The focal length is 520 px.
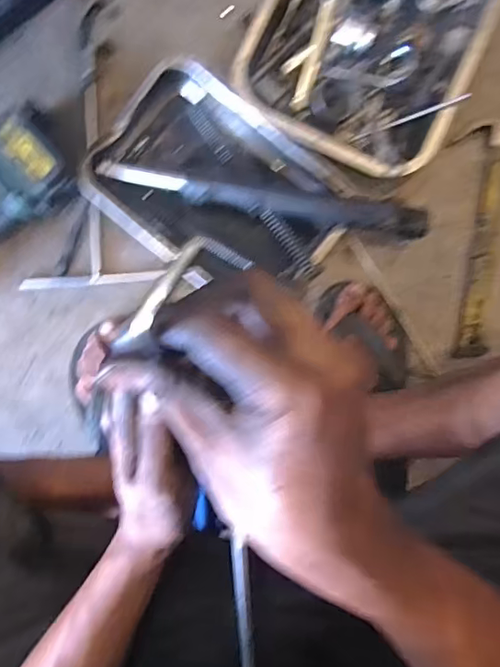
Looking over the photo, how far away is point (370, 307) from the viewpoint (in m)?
0.666

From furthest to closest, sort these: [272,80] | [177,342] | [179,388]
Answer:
[272,80], [179,388], [177,342]

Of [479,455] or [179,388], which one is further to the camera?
[479,455]

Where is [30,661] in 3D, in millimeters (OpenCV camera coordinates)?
(-148, 219, 354)

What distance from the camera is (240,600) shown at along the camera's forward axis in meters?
0.352

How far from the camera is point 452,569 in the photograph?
25.6cm

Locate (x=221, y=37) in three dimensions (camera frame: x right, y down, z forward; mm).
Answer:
(-39, -404, 688)

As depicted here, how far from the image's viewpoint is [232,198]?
637mm

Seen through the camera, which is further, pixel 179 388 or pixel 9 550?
pixel 9 550

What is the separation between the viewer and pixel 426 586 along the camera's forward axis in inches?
9.27

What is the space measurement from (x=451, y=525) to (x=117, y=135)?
22.48 inches

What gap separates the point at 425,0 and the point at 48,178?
543 mm

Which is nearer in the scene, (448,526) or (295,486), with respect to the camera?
(295,486)

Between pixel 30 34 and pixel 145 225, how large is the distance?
0.317 m

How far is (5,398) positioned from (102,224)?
266 millimetres

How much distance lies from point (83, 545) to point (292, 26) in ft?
2.123

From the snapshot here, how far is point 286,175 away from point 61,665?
21.72 inches

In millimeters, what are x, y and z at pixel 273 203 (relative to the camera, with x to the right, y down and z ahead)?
(28, -161, 632)

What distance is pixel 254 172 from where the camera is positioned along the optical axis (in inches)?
25.70

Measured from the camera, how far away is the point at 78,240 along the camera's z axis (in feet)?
2.254

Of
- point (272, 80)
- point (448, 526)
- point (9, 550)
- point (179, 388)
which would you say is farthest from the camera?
point (272, 80)

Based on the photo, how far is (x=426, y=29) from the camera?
687 millimetres

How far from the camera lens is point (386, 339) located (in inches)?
25.85
